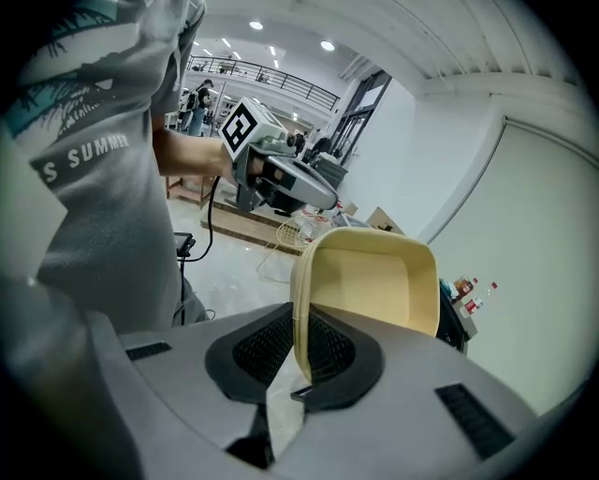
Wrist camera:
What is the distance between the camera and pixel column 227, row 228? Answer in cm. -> About 155.9 cm
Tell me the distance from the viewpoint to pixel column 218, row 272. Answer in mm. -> About 1222 mm
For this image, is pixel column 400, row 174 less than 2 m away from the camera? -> Yes
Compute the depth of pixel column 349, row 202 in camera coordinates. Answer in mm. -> About 2206 mm
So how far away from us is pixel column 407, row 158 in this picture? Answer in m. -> About 1.285 m
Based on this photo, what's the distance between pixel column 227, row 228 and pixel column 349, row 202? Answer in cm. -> About 184.5 cm
